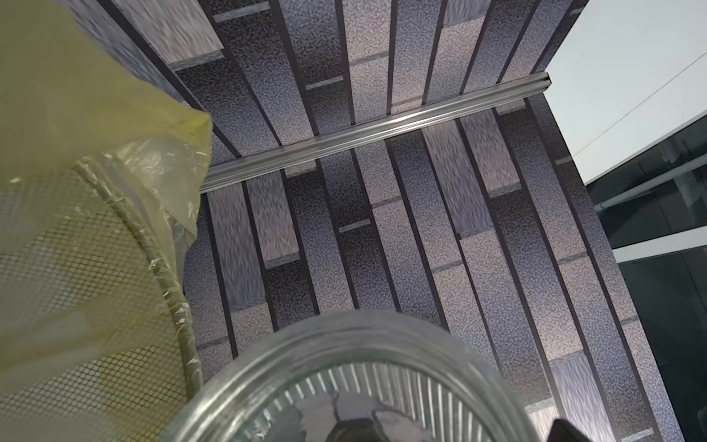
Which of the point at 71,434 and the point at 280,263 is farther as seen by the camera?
the point at 280,263

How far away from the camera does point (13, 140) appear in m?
0.078

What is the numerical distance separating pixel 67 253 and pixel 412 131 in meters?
0.697

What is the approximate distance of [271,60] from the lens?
0.550 meters

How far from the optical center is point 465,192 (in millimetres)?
748

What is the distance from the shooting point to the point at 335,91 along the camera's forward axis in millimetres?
655

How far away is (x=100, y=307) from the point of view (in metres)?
0.216

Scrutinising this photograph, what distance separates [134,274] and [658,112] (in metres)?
2.164

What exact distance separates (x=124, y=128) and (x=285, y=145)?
0.682 meters

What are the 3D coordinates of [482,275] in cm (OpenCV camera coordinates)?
(27.9, 11.0, 70.0)

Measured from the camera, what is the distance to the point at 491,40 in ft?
2.120

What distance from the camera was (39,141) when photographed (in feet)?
0.275

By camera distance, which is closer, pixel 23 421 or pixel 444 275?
pixel 23 421

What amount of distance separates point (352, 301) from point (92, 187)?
56.6 cm

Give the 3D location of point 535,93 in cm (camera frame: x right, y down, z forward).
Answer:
(43.6, -28.4, 79.4)

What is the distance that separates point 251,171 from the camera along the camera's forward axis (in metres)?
0.785

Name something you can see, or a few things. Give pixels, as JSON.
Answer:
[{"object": "jar", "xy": [358, 438]}]
